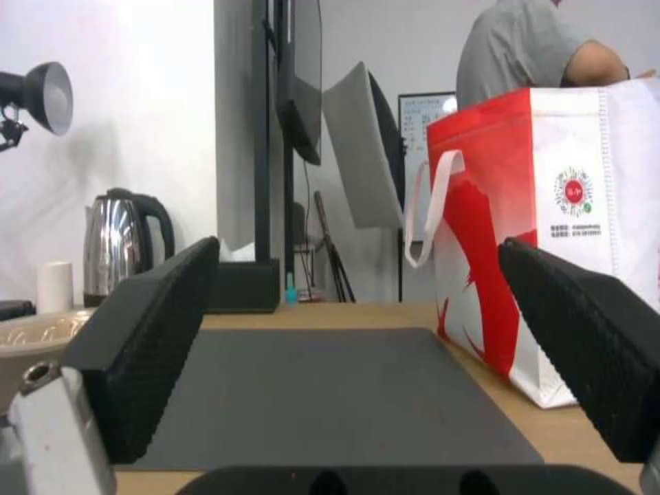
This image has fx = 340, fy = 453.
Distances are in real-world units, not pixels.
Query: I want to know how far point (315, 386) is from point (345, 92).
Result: 154.8 cm
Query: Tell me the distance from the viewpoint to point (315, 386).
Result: Somewhere near 45.6 cm.
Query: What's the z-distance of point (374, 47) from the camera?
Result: Somewhere near 287.3 cm.
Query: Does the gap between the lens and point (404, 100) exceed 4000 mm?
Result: No.
